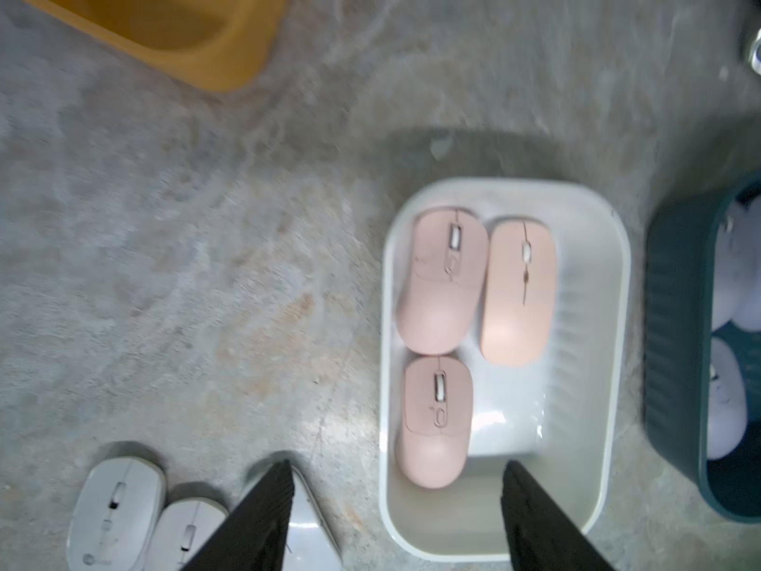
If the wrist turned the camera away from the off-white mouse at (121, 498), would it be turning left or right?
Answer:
right
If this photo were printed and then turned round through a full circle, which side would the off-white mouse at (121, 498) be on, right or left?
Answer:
left
